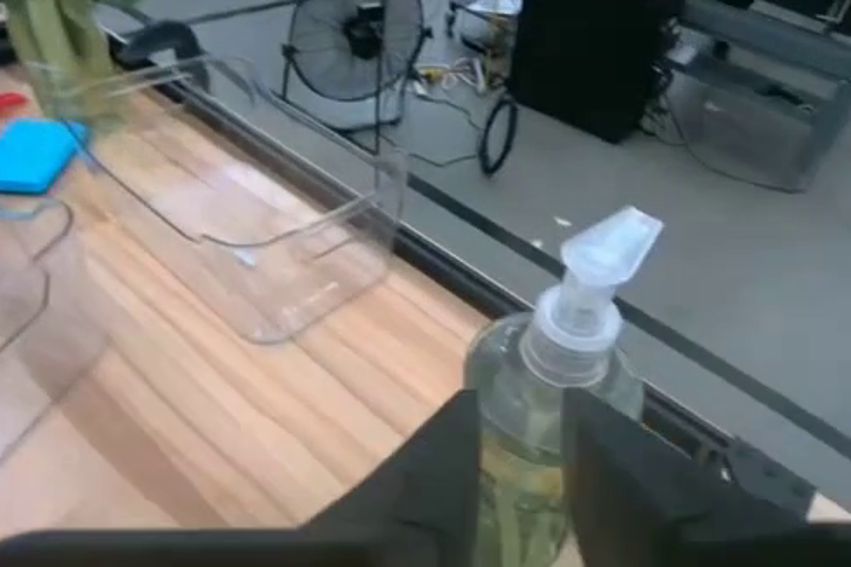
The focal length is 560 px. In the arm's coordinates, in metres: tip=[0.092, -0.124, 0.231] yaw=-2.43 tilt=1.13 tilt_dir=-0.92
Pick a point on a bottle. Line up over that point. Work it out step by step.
Bottle: pixel (538, 408)
Spot straight below the gripper: below the picture
Error right in the picture ≈ 0.017 m
Error up in the picture ≈ 0.043 m
Picture right, in the arm's axes = (cos(yaw), sin(yaw)) = (cos(-2.43), sin(-2.43)) = (-0.757, -0.653)
Picture up, in the arm's axes = (-sin(yaw), cos(yaw)) = (0.653, -0.757)
Move = error right × picture right + error up × picture up = 0.017 × (-0.757, -0.653) + 0.043 × (0.653, -0.757) = (0.015, -0.044) m
Goal = tip + move = (0.092, -0.124) + (0.015, -0.044) = (0.107, -0.168) m
Length of the move = √(0.015² + (-0.044)²) = 0.046 m
Already lined up (within 0.02 m)? 0.046 ≥ 0.02, so no
